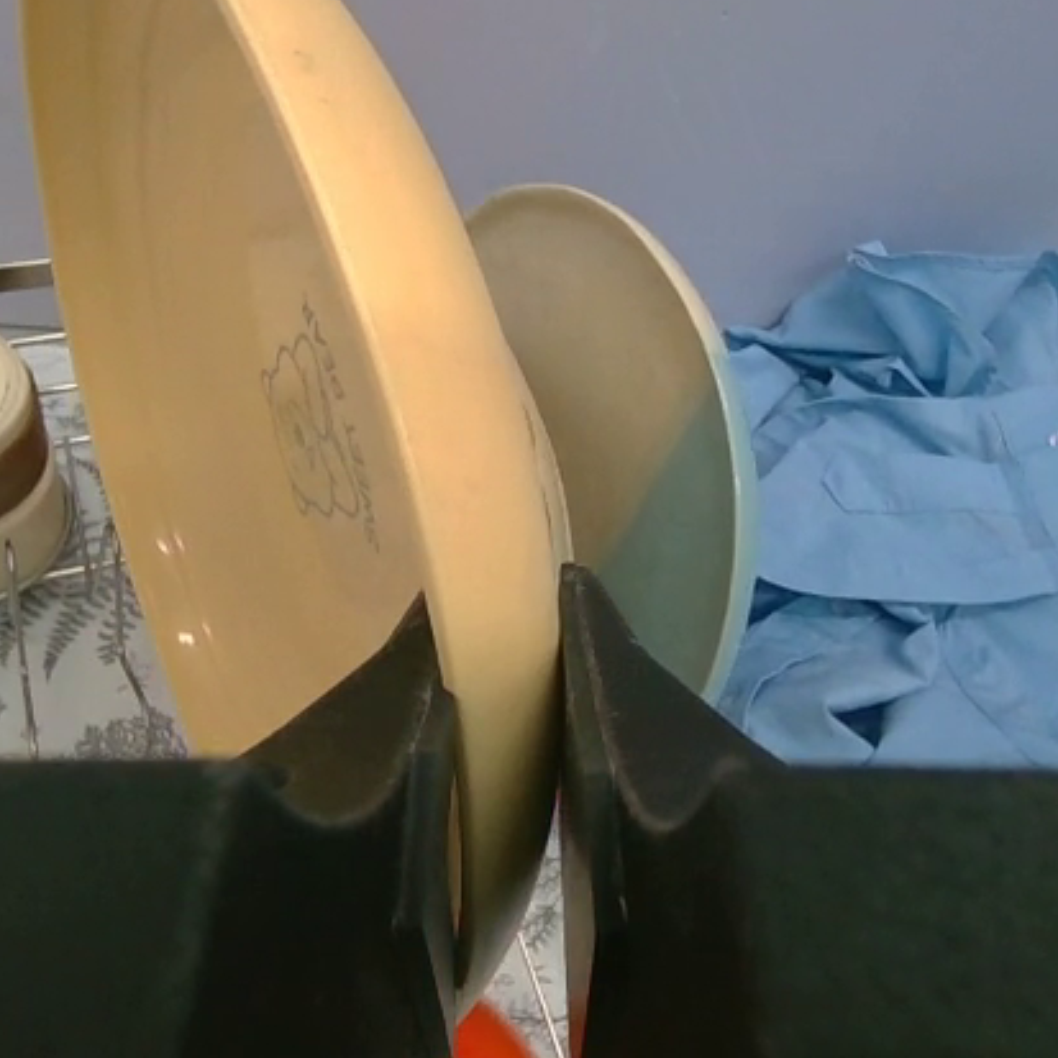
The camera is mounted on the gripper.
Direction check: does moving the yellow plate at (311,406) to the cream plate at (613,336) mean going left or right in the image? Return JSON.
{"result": "right"}
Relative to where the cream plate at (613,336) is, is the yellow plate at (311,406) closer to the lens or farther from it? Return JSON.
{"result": "closer"}
